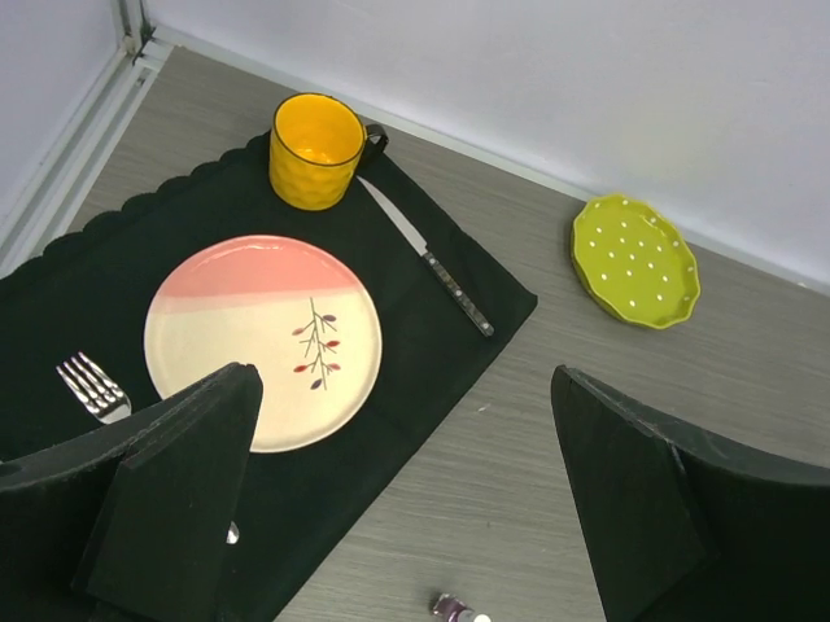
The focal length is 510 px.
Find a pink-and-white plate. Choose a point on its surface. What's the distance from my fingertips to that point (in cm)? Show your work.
Where the fingertips would meet: at (404, 376), depth ≈ 14.9 cm
Pink-and-white plate: at (272, 303), depth ≈ 48.3 cm
Forward = object depth − fingertip depth = 48.3 − 14.9 = 33.4 cm
Right of the fingertips ≈ -13.2 cm
Down from the fingertips ≈ -2.8 cm
Total distance = √(forward² + right² + down²) = √(33.4² + (-13.2)² + (-2.8)²) = 36.0 cm
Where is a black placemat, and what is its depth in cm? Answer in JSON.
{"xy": [82, 297], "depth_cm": 43.3}
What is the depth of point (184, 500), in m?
0.101
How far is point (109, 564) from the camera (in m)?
0.076
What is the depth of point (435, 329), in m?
0.532
